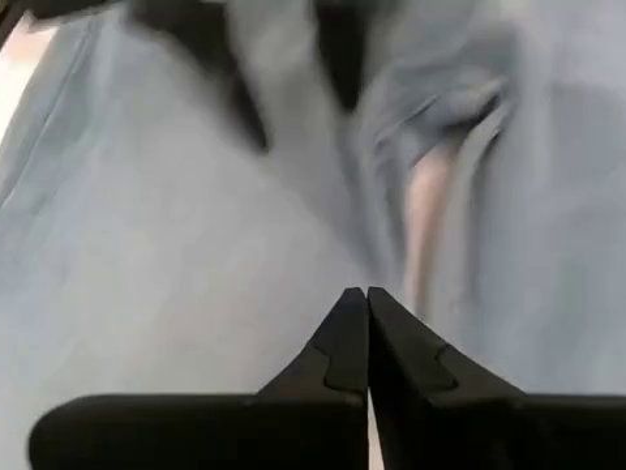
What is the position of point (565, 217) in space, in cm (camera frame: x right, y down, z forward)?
(11.5, -0.8, 18.9)

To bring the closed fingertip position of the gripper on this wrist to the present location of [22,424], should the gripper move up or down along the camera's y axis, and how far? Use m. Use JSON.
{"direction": "down", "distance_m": 0.073}

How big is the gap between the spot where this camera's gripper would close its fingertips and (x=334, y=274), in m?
0.09

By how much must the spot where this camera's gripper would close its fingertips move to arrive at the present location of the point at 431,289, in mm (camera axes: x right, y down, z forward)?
(40, 5, 79)

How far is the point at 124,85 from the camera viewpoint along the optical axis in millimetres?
249

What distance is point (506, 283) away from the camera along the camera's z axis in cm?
18.5

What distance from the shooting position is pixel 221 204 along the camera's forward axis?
21.9cm

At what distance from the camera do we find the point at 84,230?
0.23 metres

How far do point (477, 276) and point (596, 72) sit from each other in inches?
4.79

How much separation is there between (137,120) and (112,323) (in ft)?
0.37

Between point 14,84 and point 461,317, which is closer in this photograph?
point 461,317

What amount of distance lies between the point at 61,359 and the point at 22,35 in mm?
208

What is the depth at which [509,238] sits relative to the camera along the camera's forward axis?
0.621ft

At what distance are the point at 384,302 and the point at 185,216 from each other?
153 millimetres

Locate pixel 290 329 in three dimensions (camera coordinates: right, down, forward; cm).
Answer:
(-1.1, 4.4, 19.7)

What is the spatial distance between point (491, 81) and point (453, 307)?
0.12 meters

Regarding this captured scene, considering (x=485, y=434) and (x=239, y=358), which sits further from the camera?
(x=239, y=358)

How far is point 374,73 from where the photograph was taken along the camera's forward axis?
21.0 centimetres

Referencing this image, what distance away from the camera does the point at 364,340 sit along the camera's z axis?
0.07 metres

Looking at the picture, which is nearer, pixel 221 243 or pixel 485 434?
pixel 485 434

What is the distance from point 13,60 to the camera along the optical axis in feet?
0.88

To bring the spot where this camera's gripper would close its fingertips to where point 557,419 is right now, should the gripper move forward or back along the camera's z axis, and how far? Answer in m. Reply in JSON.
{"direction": "back", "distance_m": 0.075}

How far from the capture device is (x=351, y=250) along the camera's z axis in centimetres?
20.2

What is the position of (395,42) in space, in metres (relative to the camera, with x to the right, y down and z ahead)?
(0.042, -0.097, 0.211)

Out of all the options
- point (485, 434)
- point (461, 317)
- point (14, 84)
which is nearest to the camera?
point (485, 434)

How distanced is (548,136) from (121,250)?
221mm

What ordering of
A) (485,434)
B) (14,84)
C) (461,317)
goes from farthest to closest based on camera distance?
1. (14,84)
2. (461,317)
3. (485,434)
